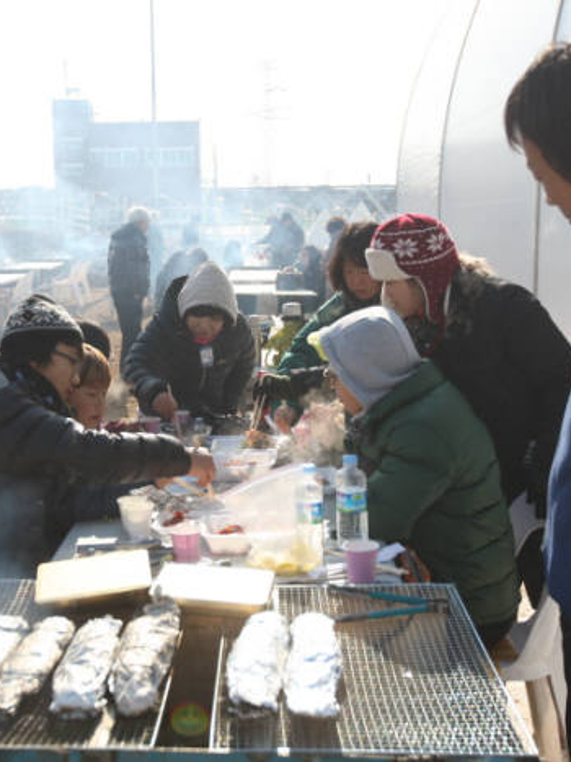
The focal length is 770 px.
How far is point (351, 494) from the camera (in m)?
2.498
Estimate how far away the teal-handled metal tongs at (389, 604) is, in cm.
185.4
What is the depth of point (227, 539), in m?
2.439
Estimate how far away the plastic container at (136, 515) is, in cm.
266.2
